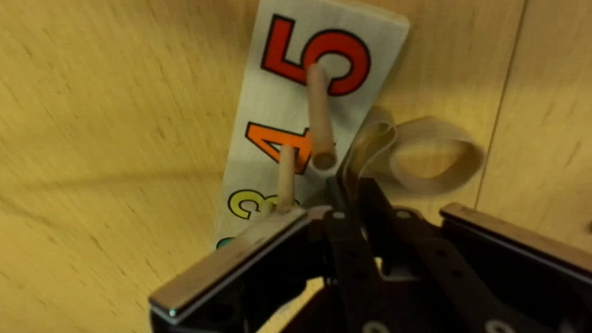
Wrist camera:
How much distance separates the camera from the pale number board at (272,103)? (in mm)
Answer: It's 143 mm away.
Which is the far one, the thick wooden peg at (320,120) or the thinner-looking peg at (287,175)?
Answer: The thinner-looking peg is further.
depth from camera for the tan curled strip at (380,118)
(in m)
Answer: I'd say 0.152 m.
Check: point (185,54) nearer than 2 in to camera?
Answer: Nope
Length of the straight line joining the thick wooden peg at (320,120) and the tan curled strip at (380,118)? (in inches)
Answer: That's roughly 2.1 in.
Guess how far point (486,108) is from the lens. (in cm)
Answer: Approximately 15.2 cm.
